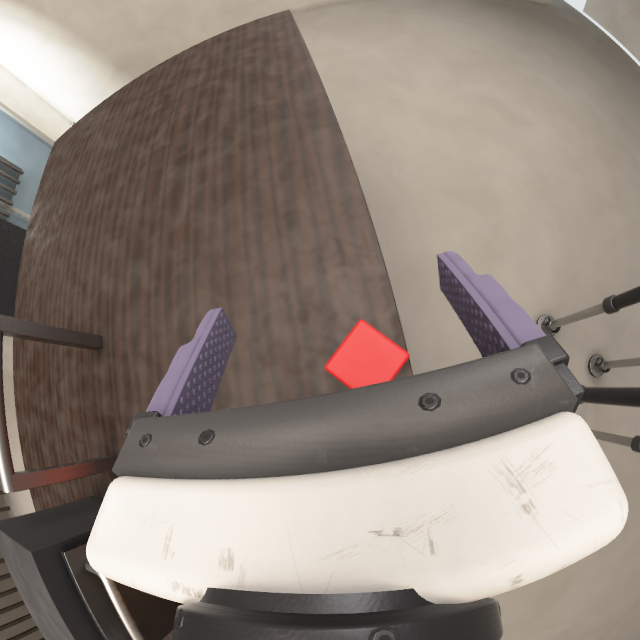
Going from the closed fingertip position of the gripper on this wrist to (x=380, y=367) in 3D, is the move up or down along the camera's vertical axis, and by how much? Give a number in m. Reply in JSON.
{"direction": "down", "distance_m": 0.063}

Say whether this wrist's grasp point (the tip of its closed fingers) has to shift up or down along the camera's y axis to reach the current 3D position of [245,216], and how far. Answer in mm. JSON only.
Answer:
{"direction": "up", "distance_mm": 133}

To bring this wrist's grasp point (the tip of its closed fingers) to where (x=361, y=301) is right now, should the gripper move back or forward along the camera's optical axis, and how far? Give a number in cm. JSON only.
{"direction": "forward", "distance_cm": 19.8}

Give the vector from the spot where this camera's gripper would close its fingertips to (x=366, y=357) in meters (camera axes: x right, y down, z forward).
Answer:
(0.046, 0.052, 0.178)

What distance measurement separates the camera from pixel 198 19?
5.013 feet

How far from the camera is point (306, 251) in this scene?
1.232 feet

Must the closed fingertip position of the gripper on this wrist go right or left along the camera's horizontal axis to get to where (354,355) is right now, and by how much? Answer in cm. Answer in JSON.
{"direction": "right", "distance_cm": 3.3}

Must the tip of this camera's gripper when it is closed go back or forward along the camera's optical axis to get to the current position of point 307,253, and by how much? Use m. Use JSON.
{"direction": "forward", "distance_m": 0.223}

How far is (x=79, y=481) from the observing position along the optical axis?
0.398 metres

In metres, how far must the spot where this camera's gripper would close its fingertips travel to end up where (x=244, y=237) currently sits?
0.287

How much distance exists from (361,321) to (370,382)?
0.068 meters

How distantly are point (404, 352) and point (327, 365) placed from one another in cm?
8.6

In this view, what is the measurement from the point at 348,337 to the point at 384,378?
0.060 meters

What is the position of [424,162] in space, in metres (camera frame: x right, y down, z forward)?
(0.466, -0.703, 1.193)

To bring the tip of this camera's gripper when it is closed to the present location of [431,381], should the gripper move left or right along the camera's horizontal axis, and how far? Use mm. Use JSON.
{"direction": "right", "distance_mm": 19}

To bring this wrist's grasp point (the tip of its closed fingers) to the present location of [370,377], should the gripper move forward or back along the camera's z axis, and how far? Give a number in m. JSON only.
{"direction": "forward", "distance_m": 0.174}

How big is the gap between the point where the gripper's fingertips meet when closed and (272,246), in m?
0.258

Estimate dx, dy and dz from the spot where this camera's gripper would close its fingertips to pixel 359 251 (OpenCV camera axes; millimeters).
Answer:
(43, -71, 209)

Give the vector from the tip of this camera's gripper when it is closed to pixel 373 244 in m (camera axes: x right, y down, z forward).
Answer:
(0.060, -0.080, 0.207)

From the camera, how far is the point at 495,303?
94 mm
